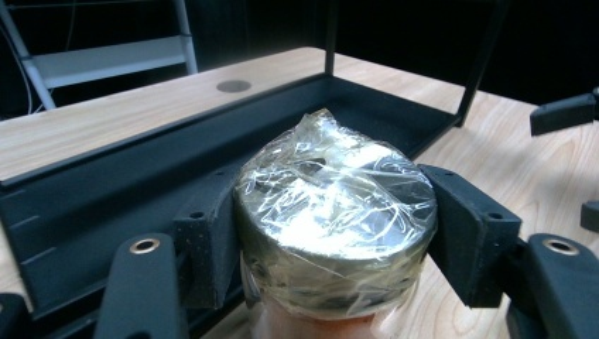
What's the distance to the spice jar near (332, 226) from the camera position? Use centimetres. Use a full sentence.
The distance from the camera to the spice jar near (332, 226) comes out to 7.1 cm.
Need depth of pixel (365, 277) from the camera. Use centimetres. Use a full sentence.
Pixel (365, 277) sits 6.8 cm from the camera.
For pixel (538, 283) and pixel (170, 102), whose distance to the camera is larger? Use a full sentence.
Of the two, pixel (538, 283) and pixel (170, 102), the farther is pixel (170, 102).
